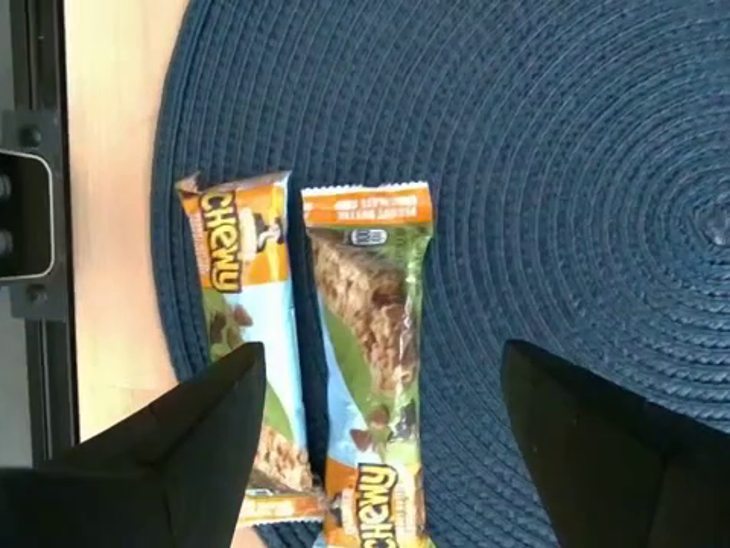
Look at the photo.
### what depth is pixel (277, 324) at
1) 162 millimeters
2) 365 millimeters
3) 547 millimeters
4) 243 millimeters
1

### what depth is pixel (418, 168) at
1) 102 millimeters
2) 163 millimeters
2

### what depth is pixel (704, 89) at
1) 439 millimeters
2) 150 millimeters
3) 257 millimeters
2

